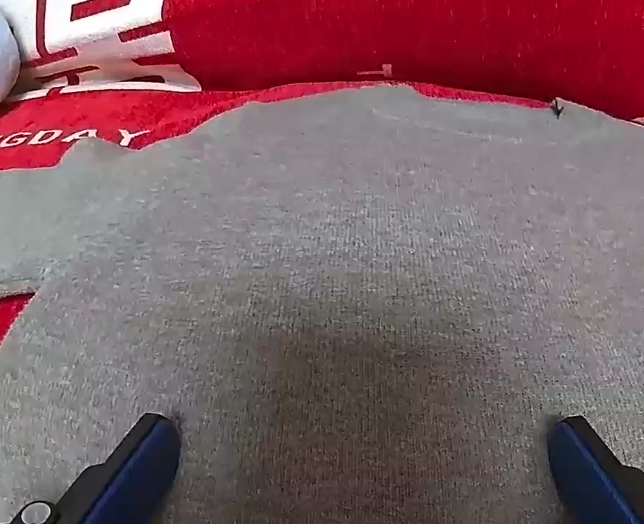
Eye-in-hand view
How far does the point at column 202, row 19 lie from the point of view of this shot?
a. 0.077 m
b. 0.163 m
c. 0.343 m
c
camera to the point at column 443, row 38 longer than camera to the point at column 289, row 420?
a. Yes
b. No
a
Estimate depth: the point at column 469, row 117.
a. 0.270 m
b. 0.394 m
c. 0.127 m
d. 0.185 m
a
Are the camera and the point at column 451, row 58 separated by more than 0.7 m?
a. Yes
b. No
b
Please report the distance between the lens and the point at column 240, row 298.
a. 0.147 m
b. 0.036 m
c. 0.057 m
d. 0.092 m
a
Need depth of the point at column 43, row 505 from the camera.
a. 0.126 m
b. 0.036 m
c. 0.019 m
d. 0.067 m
d
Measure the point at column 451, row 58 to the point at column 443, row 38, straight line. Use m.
0.019 m
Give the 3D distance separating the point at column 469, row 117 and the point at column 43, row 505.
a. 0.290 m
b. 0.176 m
a
